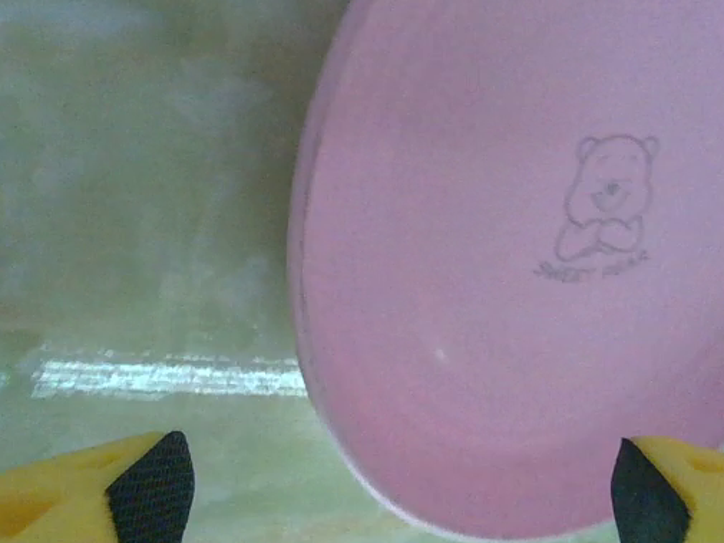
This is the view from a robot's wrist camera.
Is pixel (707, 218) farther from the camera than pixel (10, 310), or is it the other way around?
pixel (707, 218)
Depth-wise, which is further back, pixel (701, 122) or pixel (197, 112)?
pixel (701, 122)
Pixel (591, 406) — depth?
19.1 centimeters
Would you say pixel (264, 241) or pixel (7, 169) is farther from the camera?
pixel (264, 241)
